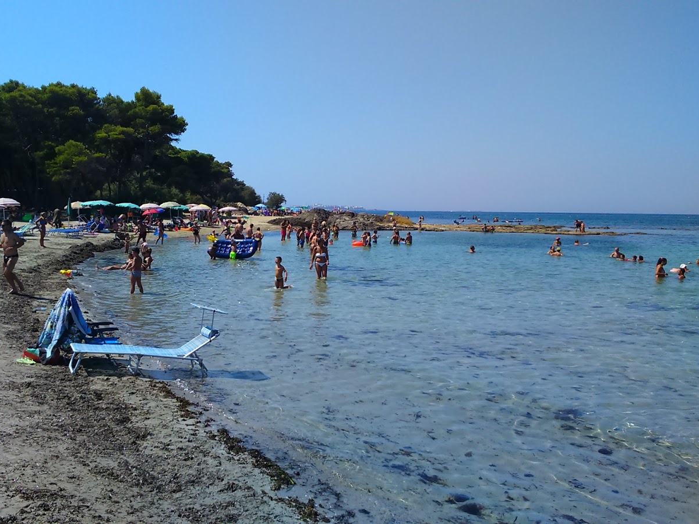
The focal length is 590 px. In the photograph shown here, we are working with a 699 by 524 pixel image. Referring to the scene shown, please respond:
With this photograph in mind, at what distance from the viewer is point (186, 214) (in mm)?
54617

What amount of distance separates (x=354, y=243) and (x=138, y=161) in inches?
845

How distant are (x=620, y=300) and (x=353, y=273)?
8.96 metres

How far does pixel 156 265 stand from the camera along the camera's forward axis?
21898mm

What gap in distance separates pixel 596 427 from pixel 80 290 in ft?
40.7

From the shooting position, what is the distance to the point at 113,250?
26.9m

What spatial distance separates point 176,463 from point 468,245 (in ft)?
133

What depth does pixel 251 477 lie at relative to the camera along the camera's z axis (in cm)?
480

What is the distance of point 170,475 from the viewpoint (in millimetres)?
4643

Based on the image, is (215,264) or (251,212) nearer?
(215,264)

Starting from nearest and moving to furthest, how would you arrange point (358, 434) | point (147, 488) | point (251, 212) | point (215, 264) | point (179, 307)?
point (147, 488) < point (358, 434) < point (179, 307) < point (215, 264) < point (251, 212)

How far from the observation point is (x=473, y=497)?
4.99 meters

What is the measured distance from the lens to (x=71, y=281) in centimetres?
1588

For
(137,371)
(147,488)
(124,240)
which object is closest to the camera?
(147,488)

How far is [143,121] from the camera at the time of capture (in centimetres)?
4820

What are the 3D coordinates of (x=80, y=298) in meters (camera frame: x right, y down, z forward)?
(-6.29, 0.87, 13.40)

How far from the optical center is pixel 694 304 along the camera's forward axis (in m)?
17.2

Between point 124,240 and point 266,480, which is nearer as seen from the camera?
point 266,480

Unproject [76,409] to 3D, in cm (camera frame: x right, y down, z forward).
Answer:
(-277, 150, 581)

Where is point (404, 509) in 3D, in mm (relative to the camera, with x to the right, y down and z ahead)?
(427, 1940, 4659)

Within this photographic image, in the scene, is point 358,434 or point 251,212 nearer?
point 358,434

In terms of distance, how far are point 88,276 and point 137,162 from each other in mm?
33122

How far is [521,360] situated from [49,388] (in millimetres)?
7005
